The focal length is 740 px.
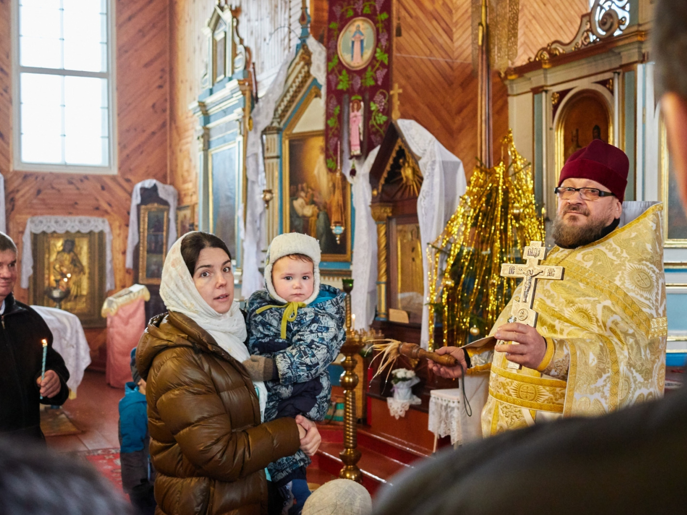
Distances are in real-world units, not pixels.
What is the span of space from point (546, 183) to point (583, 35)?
54.2 inches

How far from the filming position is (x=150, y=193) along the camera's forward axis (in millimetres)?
13704

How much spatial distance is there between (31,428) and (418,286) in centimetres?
448

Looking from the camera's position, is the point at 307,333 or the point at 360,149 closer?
the point at 307,333

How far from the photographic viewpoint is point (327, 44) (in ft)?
27.2

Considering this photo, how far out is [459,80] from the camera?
8142mm

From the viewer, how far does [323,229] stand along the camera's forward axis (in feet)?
29.6

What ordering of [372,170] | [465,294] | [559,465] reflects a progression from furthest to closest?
1. [372,170]
2. [465,294]
3. [559,465]

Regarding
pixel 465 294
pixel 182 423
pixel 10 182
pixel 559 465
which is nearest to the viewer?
pixel 559 465

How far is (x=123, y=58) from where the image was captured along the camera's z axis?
1416 cm

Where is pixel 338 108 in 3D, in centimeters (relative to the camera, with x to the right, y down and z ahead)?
(-6, -165, 822)

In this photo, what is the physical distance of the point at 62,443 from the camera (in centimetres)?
710

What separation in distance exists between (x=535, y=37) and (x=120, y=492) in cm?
860

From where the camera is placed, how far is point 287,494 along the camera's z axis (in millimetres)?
2767

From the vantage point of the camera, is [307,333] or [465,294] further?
[465,294]

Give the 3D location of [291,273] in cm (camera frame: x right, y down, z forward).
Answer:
(-21, 6, 294)

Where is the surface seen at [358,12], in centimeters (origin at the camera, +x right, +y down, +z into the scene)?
(16, -260, 786)

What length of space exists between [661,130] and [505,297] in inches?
81.1

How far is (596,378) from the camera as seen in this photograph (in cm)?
265

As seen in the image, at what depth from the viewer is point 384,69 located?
25.3 ft

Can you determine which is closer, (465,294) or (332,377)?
(465,294)

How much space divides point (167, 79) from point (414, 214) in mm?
9141

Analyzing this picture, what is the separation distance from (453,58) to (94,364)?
7734 mm
